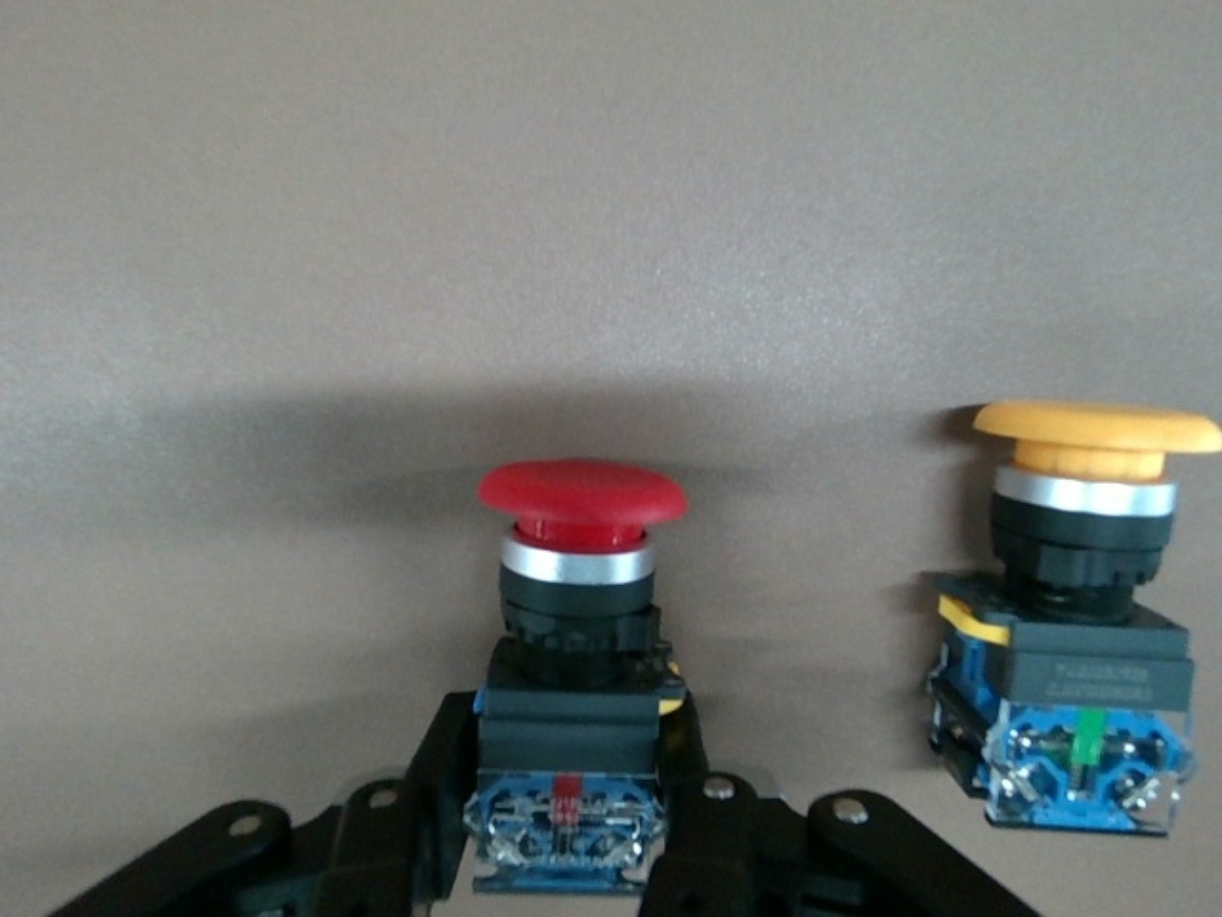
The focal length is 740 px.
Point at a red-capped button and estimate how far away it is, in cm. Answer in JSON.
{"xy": [575, 505], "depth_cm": 12.9}
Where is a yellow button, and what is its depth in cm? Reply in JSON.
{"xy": [1083, 440], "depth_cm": 12.7}
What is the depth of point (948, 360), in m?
0.153
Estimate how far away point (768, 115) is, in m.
0.149
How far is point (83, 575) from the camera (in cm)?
15.9
